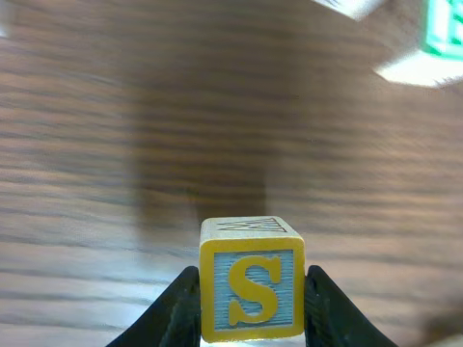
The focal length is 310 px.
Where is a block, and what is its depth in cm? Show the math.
Position in the image: (252, 249)
Endpoints: (201, 280), (304, 276)
Size in the image = sqrt((304 - 201)**2 + (280 - 276)**2) = 103 px
Real size ~ 2.8 cm
Depth = focal length * real size / size in the image = 310 * 2.8 / 103 = 8.4 cm
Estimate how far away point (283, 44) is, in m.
0.14
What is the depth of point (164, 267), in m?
0.13
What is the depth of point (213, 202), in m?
0.13
